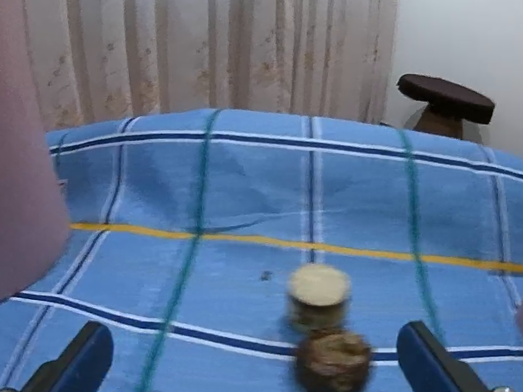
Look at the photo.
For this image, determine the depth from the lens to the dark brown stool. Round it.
154 centimeters.
